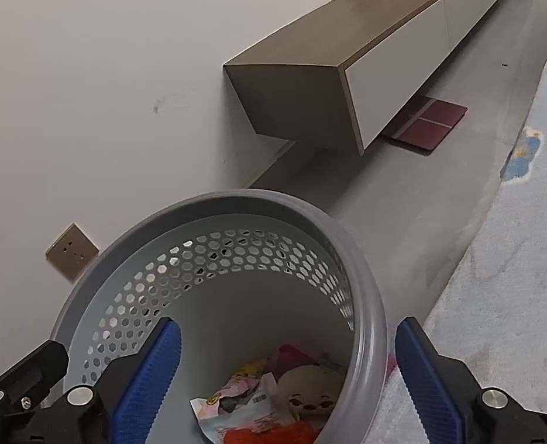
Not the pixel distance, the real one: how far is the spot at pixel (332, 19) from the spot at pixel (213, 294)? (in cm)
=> The estimated distance from the spot at pixel (213, 294) to the spot at pixel (332, 19) is 74 cm.
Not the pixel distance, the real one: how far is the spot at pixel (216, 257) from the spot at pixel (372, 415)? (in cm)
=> The estimated distance from the spot at pixel (372, 415) to the spot at pixel (216, 257) is 22 cm.
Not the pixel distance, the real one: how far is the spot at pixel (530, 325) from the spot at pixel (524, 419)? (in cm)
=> The estimated distance from the spot at pixel (524, 419) to the spot at pixel (530, 325) is 13 cm.
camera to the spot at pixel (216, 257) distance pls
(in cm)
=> Measured from the camera, the spot at pixel (216, 257) is 34 cm away.
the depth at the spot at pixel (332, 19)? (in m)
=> From where the picture was taken, the spot at pixel (332, 19) is about 0.78 m away.
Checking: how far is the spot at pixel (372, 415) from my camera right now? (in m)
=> The spot at pixel (372, 415) appears at a camera distance of 0.16 m.
